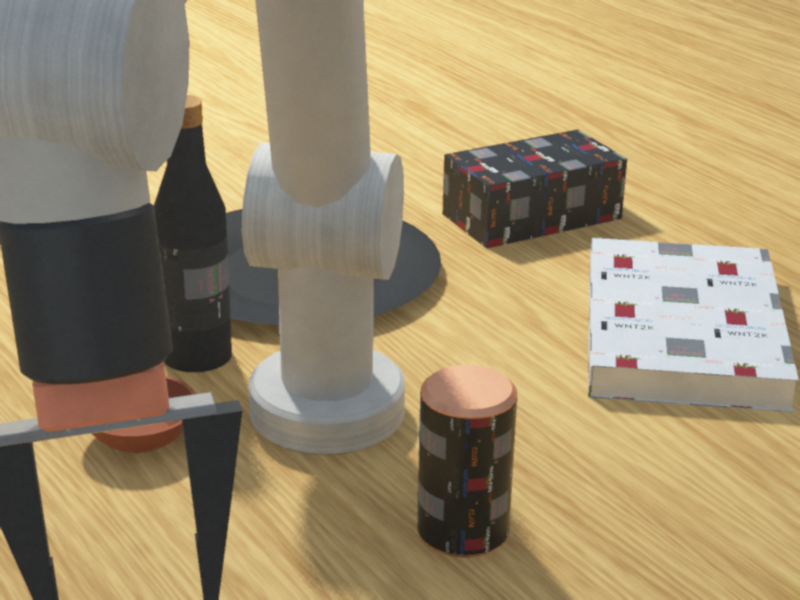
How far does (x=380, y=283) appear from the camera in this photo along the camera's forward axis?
1395mm

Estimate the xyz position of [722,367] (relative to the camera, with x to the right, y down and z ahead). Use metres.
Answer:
(0.264, 0.055, 1.216)

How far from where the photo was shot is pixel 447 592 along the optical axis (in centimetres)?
100.5

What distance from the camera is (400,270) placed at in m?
1.41

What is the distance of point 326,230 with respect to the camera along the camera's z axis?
1.07 m

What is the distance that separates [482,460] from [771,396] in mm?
329

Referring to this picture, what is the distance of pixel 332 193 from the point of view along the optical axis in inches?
41.87

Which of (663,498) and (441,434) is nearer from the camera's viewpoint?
(441,434)

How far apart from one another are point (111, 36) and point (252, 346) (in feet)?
2.19

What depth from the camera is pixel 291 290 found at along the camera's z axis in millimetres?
1119

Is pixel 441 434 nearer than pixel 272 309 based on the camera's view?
Yes

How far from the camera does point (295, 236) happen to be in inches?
42.42

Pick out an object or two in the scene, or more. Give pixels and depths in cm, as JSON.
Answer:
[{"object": "book", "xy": [687, 326], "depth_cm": 127.7}, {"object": "box", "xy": [533, 187], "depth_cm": 147.1}]

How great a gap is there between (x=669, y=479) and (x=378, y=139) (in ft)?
2.37

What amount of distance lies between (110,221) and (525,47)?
1418 mm

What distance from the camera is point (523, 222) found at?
4.868ft

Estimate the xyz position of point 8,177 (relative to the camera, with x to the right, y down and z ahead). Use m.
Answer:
(-0.180, -0.056, 0.685)

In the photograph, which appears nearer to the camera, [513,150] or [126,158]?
[126,158]
